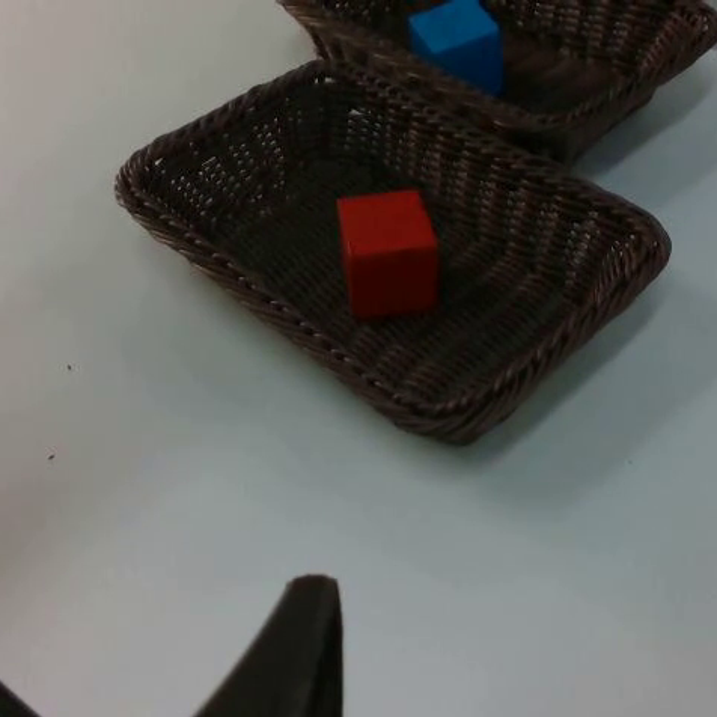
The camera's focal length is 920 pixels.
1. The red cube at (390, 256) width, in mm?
50
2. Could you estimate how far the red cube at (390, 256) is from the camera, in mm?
496
